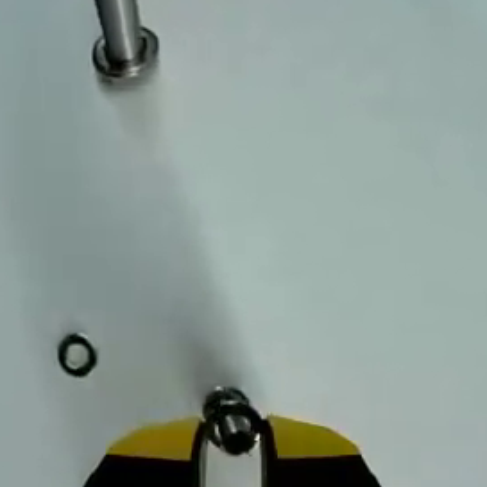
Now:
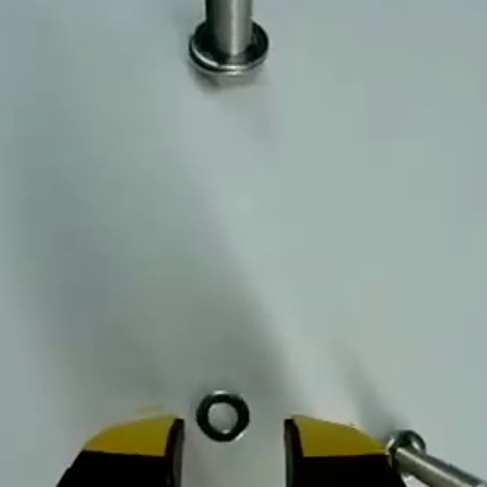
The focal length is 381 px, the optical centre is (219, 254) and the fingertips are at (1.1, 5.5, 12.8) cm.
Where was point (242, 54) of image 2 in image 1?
[131, 61]
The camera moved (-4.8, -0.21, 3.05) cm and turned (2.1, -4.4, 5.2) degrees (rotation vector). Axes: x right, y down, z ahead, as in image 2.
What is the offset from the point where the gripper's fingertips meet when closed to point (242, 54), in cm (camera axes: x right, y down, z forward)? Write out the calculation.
Same point in image 1: (131, 61)
Lens distortion: too large to triangulate
Estimated depth ≈ 14.6 cm
Right of the camera ≈ 1.0 cm
Down from the camera ≈ -8.5 cm
From the fingertips = (right, down, depth) - fingertips = (1.0, -8.5, 14.6) - (1.1, 5.5, 12.8) = (-0.1, -14.0, 1.8) cm
Would closing now pinch that exact spot? no
